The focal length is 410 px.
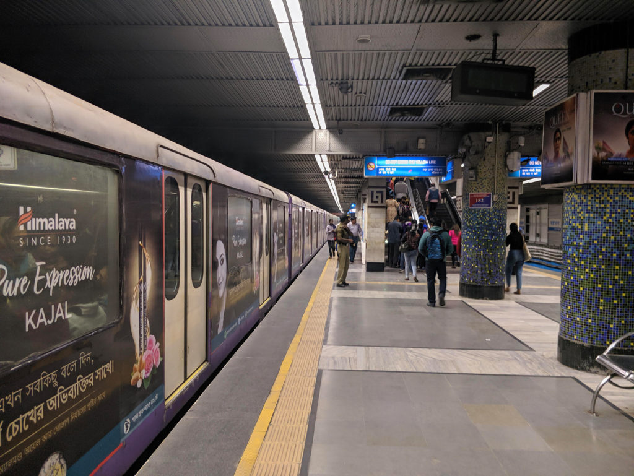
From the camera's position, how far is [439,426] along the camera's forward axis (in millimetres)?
3365

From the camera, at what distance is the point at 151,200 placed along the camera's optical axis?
2.84 meters

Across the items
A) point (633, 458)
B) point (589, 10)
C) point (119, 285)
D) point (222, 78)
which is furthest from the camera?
point (222, 78)

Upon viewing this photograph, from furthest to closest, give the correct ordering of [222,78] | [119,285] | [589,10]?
1. [222,78]
2. [589,10]
3. [119,285]

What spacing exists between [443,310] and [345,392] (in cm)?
448

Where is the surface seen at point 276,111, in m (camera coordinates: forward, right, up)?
(8.91, -0.87, 2.71)

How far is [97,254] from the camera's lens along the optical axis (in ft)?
7.28

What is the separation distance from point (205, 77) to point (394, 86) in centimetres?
318

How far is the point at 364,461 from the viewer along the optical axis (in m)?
2.88

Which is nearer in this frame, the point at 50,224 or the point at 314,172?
the point at 50,224

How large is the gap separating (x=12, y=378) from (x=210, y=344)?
2.67 metres

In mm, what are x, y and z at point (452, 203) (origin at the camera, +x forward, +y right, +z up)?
(17312, 5678, 1423)

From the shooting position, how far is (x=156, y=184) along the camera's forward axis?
2949 millimetres

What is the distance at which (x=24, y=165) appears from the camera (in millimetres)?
1706

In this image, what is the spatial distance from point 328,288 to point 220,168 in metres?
6.39

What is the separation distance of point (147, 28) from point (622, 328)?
6.52 metres

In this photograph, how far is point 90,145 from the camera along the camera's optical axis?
2150 mm

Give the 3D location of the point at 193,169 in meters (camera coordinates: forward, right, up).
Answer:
(3.66, -1.09, 0.61)

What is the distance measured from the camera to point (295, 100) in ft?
26.5

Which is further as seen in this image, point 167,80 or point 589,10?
point 167,80

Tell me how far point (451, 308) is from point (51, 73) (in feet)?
26.7

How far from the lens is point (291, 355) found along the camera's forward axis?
17.1 feet
